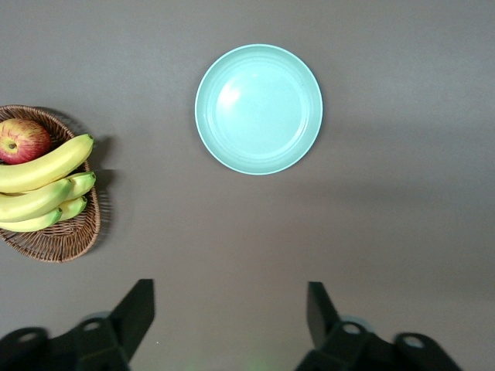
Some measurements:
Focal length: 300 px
the pale mint plate width (mm) = 198
more distant of the brown wicker basket / the pale mint plate = brown wicker basket
measured distance the brown wicker basket at (64,241) to the pale mint plate at (260,104) (mm) = 440
